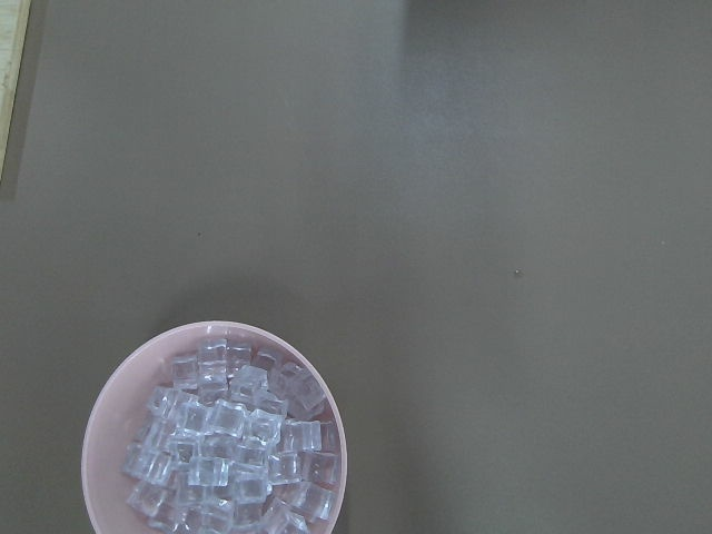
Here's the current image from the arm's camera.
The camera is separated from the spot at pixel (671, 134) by 46.0 cm.
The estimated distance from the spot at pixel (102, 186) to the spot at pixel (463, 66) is 37.9 cm.
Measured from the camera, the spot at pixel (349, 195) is 48.8 cm away.
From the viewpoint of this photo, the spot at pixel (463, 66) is 49.5 cm away.
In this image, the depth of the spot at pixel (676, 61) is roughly 47.0 cm.
